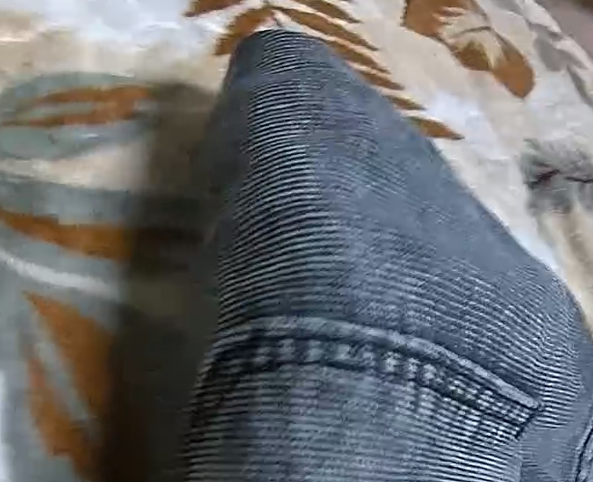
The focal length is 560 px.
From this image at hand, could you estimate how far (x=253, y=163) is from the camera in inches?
4.23

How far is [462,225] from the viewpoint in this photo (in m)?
0.120

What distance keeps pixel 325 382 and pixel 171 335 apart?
5.6cm

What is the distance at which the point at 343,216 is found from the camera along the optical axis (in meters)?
0.099

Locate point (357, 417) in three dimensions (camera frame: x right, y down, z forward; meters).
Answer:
(0.010, 0.028, 0.084)

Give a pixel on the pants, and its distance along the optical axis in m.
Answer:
[366,413], 0.085 m

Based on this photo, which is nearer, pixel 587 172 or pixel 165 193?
pixel 165 193

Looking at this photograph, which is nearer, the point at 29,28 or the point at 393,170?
the point at 393,170

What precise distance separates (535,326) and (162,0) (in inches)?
6.12

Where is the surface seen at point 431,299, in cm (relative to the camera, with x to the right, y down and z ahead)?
(2.4, 1.0, 9.8)

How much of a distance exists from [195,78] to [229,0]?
0.174 feet

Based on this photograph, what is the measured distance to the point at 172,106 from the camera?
15.9cm

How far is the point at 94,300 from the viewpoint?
0.393 ft

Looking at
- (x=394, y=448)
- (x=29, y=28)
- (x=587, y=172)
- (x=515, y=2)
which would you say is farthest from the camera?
(x=515, y=2)

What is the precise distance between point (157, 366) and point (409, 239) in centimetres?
6.3

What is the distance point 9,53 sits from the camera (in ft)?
0.433

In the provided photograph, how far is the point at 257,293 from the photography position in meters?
0.091

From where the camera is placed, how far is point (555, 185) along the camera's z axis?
313mm
